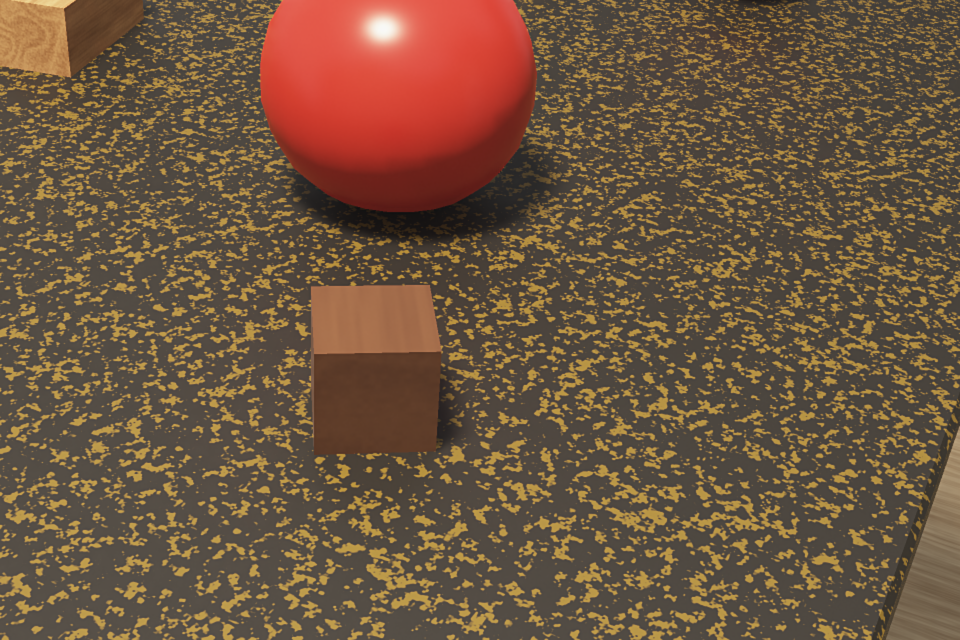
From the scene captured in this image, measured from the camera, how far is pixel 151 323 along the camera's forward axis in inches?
15.26

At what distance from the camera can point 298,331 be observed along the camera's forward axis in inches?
15.30

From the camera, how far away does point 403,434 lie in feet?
1.130

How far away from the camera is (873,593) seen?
316mm

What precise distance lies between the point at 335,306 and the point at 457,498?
0.055 metres

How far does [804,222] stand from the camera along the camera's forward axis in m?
0.459

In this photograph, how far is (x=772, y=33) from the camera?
1.957ft

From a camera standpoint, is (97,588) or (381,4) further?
(381,4)

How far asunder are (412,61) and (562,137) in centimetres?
11.4

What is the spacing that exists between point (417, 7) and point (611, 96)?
0.148m

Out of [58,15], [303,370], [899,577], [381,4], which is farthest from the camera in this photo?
[58,15]

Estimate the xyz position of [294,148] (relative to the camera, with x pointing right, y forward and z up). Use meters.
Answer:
(-0.054, 0.420, 0.050)

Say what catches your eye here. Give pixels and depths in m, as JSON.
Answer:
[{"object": "block", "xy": [374, 369], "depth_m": 0.333}]

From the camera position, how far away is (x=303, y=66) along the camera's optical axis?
40.5 cm

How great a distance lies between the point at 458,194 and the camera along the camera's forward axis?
1.405ft

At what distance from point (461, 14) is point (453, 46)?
0.035 ft

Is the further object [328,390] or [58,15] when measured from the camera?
[58,15]

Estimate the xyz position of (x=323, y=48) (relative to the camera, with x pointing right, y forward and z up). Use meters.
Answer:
(-0.044, 0.401, 0.076)
